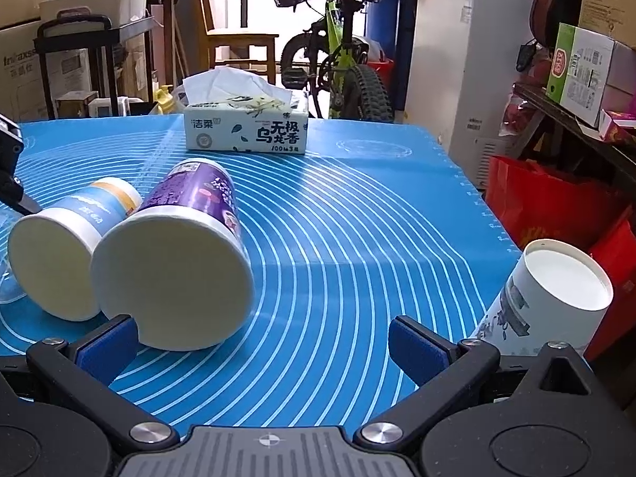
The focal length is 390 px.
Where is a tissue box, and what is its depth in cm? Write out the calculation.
Location: (245, 123)
Endpoints: (244, 151), (246, 97)
Size in pixels = sqrt((246 - 244)^2 + (151 - 97)^2) = 54 px
Actual size: about 5.7 cm
Distance from the camera = focal length * actual size / size in pixels = 390 * 5.7 / 54 = 41.2 cm
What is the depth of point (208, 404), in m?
0.17
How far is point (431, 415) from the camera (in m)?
0.06
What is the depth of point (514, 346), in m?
0.14
